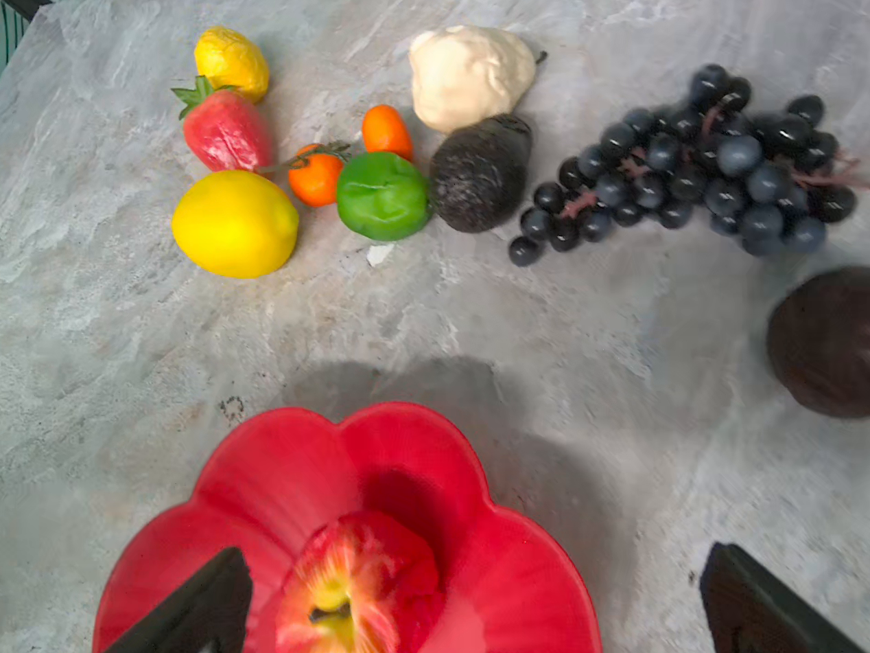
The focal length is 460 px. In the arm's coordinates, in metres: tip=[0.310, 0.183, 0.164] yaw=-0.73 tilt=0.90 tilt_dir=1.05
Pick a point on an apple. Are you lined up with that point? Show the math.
Apple: pixel (362, 589)
Spot straight below the gripper: (537, 543)
Gap right in the picture ≈ -0.071 m
Gap up in the picture ≈ -0.015 m
Picture right, in the arm's axes = (cos(yaw), sin(yaw)) = (cos(-0.73), sin(-0.73)) = (0.745, -0.667)
Picture up, in the arm's axes = (-sin(yaw), cos(yaw)) = (0.667, 0.745)
Move = gap right × picture right + gap up × picture up = -0.071 × (0.745, -0.667) + (-0.015) × (0.667, 0.745) = (-0.063, 0.036) m
Goal = tip + move = (0.310, 0.183) + (-0.063, 0.036) = (0.247, 0.219) m
Distance to move = √((-0.063)² + 0.036²) = 0.073 m
Lined up (within 0.02 m)? 0.073 ≥ 0.02, so no
